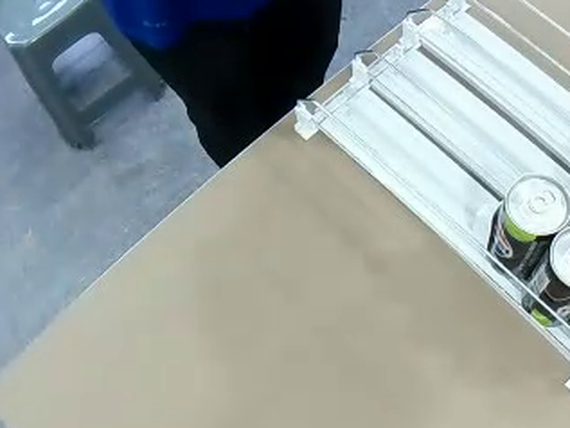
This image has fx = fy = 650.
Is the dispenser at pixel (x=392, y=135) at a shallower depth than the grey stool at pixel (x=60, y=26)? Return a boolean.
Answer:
True
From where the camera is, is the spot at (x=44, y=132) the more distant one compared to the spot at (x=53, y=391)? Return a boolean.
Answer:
True
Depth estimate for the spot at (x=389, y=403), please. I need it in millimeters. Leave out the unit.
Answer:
540
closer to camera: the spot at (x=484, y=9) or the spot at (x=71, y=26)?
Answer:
spot at (x=484, y=9)
